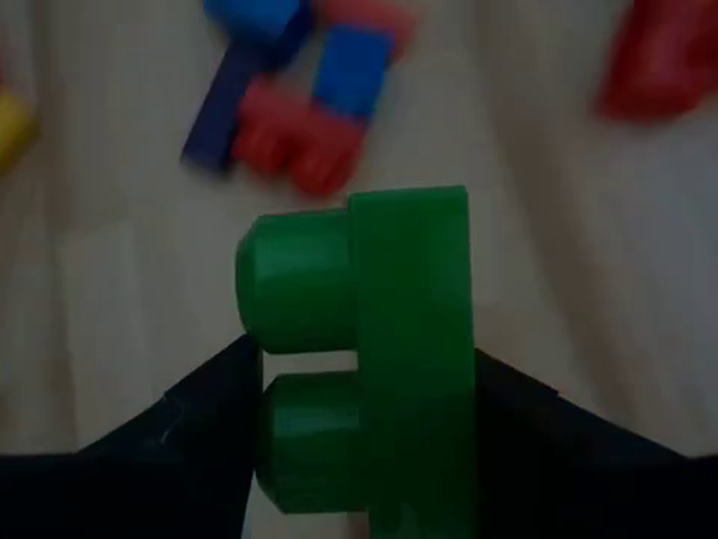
> If I tell someone to run a cable straight from the camera to one object, which needs more cable, the green block at x=353, y=276 or the red block at x=293, y=135?
The red block.
> Which fits the blank to make this false, farther from or closer to: 'the green block at x=353, y=276 is ___ the camera than the red block at x=293, y=135'?
Farther from.
